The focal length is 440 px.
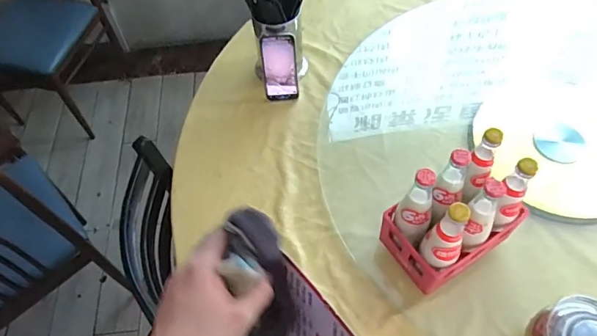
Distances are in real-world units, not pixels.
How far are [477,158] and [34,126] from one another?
197.7cm

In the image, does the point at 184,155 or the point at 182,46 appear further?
the point at 182,46

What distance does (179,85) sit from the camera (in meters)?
2.07

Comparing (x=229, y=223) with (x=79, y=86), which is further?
(x=79, y=86)

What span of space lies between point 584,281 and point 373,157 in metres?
0.43

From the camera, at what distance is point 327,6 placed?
1181 millimetres

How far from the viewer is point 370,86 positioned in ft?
8.15

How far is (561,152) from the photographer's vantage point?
0.88 metres

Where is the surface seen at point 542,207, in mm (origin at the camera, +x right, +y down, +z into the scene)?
(454, 73, 825)

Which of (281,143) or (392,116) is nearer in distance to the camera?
(281,143)

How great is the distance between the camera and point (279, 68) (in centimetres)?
96.4

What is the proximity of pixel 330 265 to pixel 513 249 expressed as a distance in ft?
1.07

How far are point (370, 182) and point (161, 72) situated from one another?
5.158 ft

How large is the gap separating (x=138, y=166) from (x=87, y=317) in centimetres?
100.6

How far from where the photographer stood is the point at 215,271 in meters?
0.39

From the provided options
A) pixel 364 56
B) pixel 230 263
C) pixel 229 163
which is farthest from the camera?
pixel 364 56

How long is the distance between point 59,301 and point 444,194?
1452mm

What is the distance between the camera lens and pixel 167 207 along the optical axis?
94.7 centimetres

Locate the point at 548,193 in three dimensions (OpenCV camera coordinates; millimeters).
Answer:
(473, 48, 836)

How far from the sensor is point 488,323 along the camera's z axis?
72.7cm

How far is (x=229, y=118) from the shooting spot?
101.6cm

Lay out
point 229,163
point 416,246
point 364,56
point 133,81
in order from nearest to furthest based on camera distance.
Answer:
point 416,246 → point 229,163 → point 133,81 → point 364,56

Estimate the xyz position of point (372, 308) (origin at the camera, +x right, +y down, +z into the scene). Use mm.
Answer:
(126, 240, 757)
